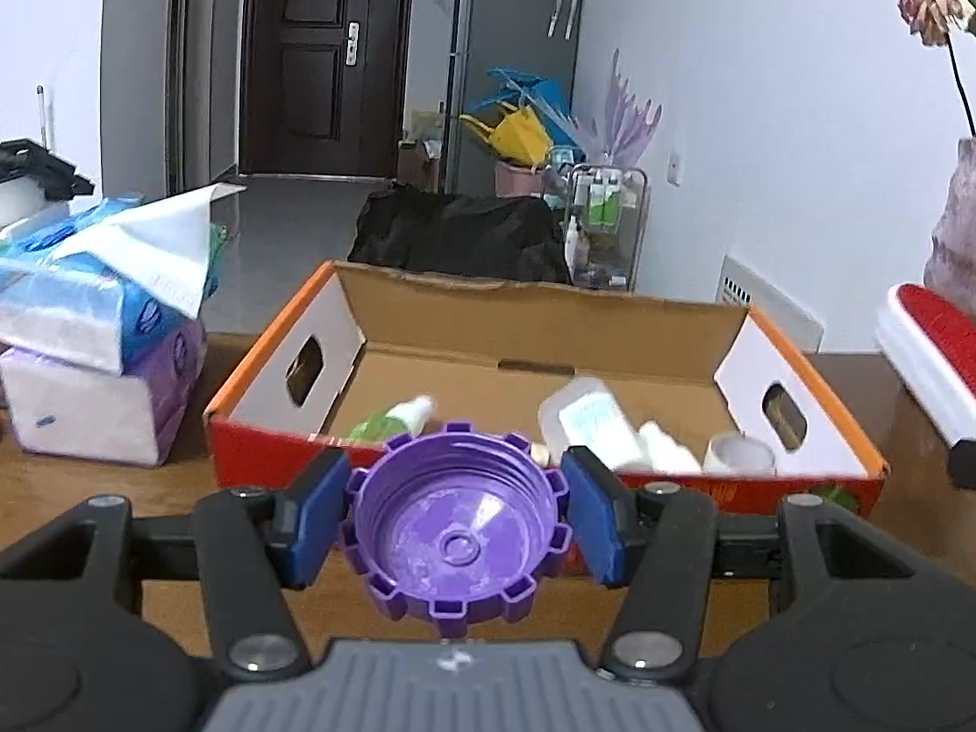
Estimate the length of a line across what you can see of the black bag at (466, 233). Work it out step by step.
Real size ≈ 47.9 cm
Opposite edges: (357, 224), (562, 242)
Apparent size = √((562 − 357)² + (242 − 224)²) = 206 px
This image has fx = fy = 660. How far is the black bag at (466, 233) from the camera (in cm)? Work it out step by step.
Distance = focal length × real size ÷ apparent size = 660 × 47.9 ÷ 206 = 153.5 cm
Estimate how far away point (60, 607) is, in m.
0.059
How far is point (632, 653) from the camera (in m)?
0.060
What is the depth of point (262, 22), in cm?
420.9
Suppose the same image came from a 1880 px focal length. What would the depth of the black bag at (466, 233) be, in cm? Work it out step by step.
Distance = focal length × real size ÷ apparent size = 1880 × 47.9 ÷ 206 = 437.1 cm
